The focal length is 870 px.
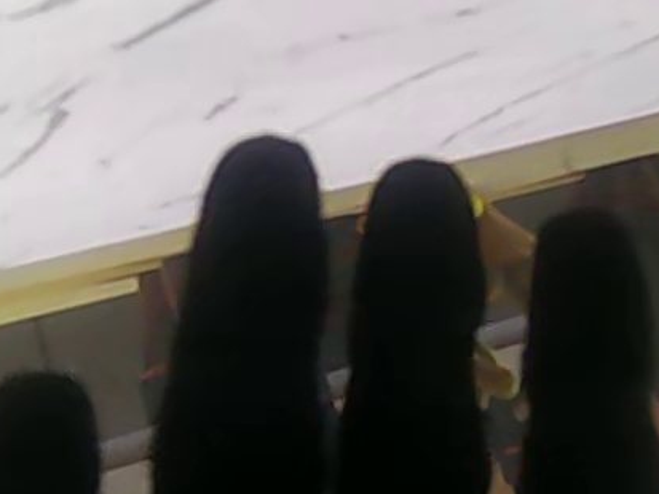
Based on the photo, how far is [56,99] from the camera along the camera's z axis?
0.708 feet

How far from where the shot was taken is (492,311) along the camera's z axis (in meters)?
0.61

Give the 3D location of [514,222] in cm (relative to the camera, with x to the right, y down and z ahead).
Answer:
(13.9, -1.8, 64.1)

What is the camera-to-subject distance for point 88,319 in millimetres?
584

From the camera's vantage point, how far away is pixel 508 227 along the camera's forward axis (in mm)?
631

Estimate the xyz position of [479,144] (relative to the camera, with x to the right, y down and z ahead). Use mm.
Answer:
(61, -41, 350)

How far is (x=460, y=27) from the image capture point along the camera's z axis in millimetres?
230

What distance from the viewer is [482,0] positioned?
217 mm

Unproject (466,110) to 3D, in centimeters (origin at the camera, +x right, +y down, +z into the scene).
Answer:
(4.8, -4.7, 30.1)

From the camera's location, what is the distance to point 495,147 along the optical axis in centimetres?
36.1

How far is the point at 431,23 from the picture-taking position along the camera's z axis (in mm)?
223

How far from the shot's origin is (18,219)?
29.6 centimetres
